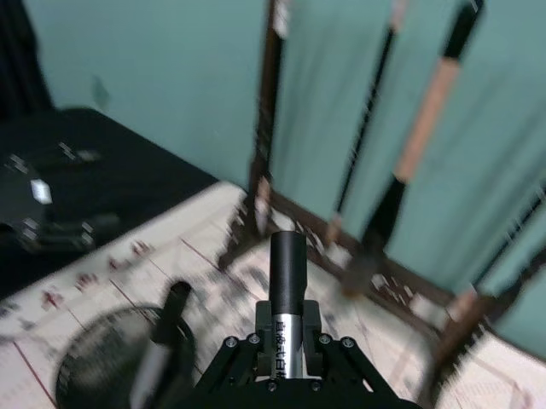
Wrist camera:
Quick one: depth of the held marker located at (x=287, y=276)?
Seen from the camera, the held marker located at (x=287, y=276) lies at a depth of 166 mm.
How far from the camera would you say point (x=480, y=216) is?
Point (x=480, y=216) sits 342 mm from the camera.
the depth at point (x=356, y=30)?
The camera is separated from point (x=356, y=30) by 326 mm.
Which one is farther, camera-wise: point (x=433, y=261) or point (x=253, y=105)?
Checking point (x=433, y=261) against point (x=253, y=105), the farther from the camera turns out to be point (x=253, y=105).
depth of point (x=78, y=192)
The estimated depth of point (x=78, y=192) from the camera is 442 mm.
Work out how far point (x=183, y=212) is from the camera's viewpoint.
The depth of point (x=183, y=212) is 423 mm.
